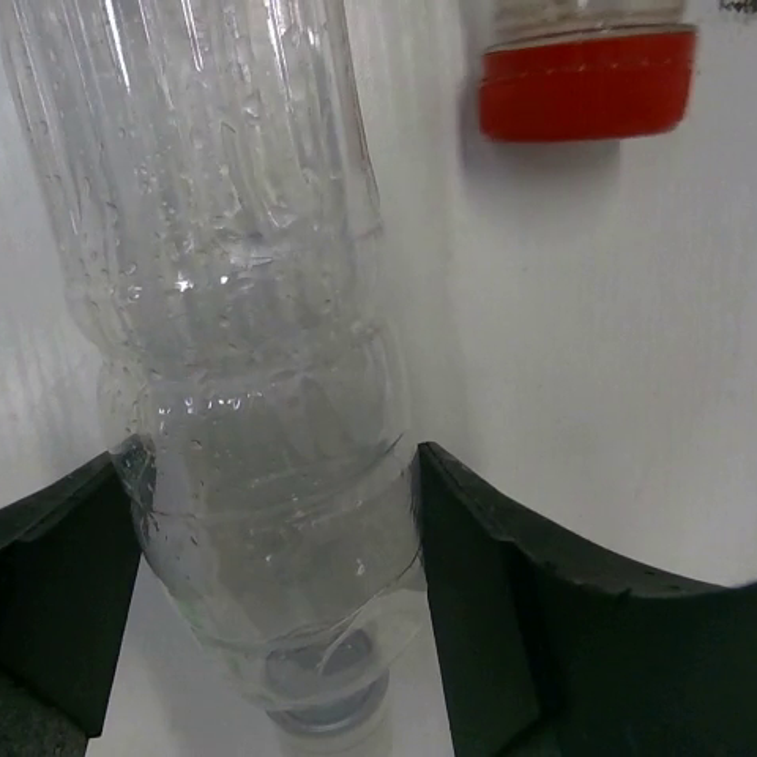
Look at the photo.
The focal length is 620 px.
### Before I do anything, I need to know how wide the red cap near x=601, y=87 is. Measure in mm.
about 19 mm

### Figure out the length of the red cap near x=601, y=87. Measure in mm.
about 42 mm

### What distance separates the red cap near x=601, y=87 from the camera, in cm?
about 11.9 cm

